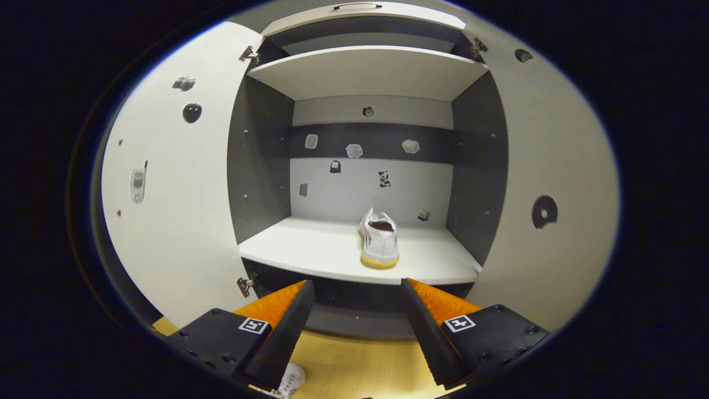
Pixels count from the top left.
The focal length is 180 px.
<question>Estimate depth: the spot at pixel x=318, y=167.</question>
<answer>20.1 in</answer>
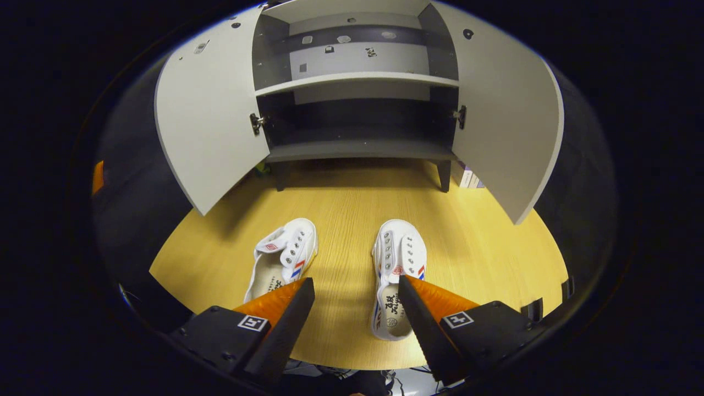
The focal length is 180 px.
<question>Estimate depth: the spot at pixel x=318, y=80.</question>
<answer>10.6 in</answer>
